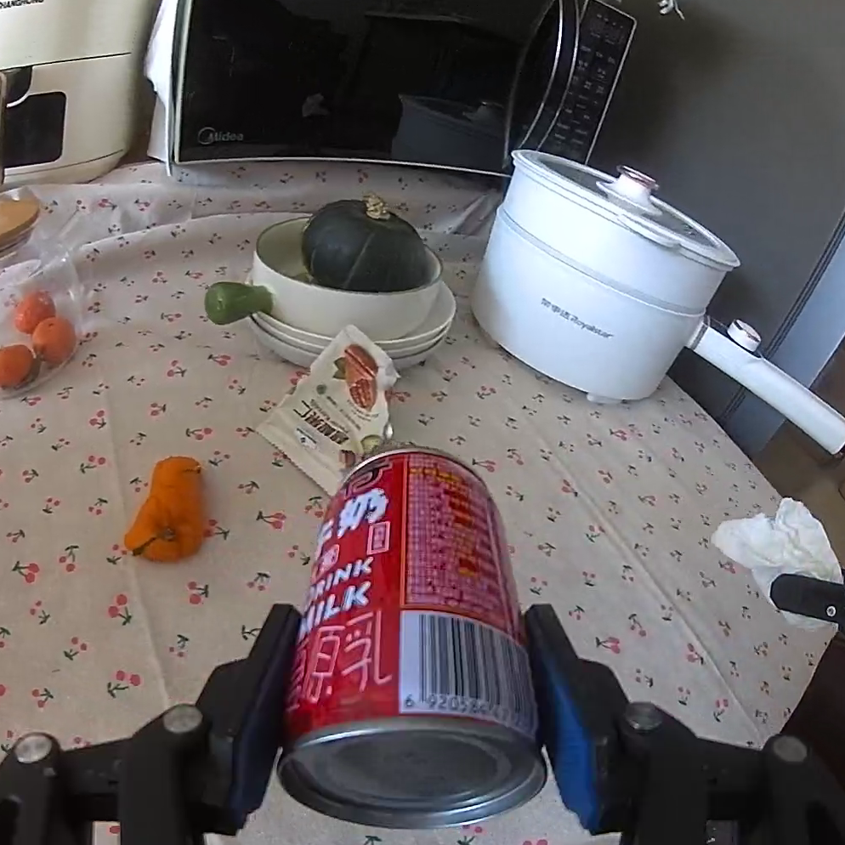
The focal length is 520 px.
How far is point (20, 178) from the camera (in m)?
0.333
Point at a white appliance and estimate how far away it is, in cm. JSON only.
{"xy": [595, 283], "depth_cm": 37.6}
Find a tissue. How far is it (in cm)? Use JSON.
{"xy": [784, 544], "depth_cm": 21.2}
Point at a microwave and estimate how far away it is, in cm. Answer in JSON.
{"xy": [454, 60], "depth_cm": 37.1}
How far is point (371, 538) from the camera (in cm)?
10.8
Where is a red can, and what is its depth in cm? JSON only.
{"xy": [411, 705], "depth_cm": 7.7}
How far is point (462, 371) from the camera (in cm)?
43.6
